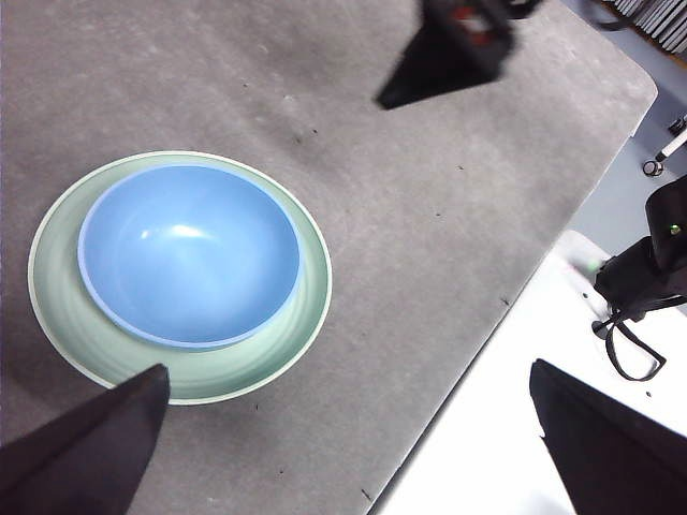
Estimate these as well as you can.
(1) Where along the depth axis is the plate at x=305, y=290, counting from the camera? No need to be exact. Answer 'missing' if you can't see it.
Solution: 38 cm
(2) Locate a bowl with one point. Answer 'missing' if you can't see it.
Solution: x=188, y=251
